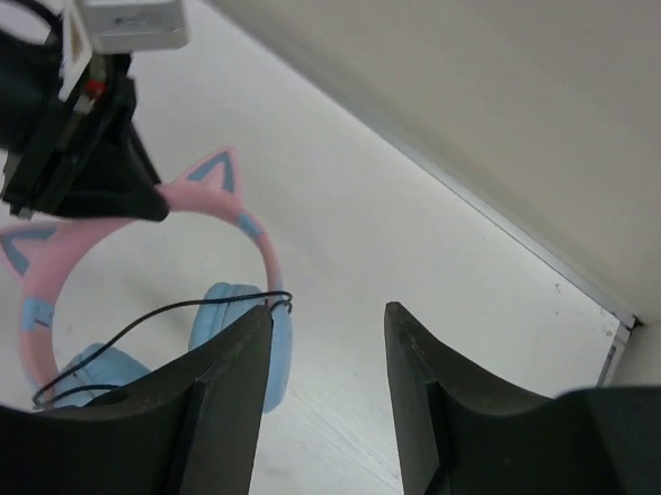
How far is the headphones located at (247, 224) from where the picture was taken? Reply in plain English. It's roughly 305 millimeters from the lens.
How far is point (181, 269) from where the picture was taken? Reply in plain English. It's roughly 546 millimeters from the lens.
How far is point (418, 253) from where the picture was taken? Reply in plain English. It's roughly 629 millimeters from the lens.
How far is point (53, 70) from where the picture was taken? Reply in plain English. It's roughly 224 millimeters from the lens.
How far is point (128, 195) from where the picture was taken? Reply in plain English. It's roughly 295 millimeters from the lens.
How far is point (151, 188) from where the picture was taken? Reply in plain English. It's roughly 300 millimeters from the lens.
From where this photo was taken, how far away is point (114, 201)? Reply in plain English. 295 millimeters, roughly.
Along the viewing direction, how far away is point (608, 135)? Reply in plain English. Looks like 521 millimeters.
